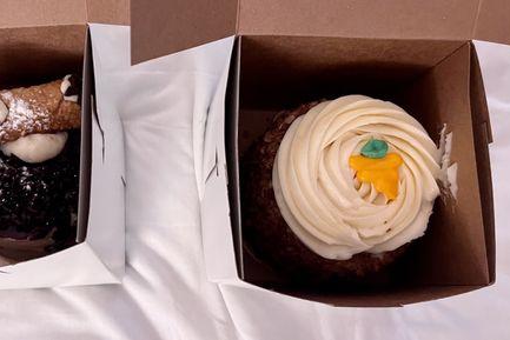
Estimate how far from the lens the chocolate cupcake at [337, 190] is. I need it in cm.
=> 36.7
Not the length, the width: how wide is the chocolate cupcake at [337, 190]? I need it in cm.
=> 8.5
